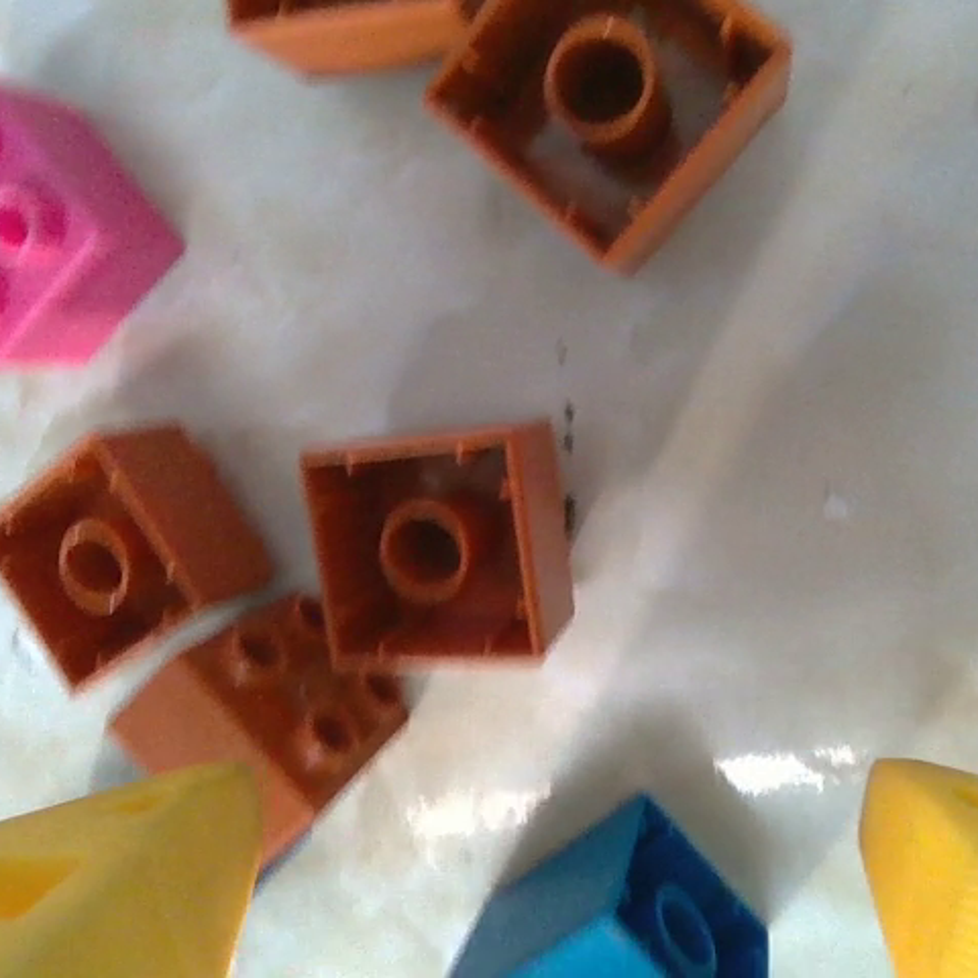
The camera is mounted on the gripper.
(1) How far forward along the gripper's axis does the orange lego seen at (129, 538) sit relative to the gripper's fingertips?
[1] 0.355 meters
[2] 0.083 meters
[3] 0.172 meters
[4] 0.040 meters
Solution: 4
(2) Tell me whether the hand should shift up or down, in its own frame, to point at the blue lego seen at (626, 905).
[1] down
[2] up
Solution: 1
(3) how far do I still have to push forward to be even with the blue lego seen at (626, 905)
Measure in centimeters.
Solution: 0.7 centimeters
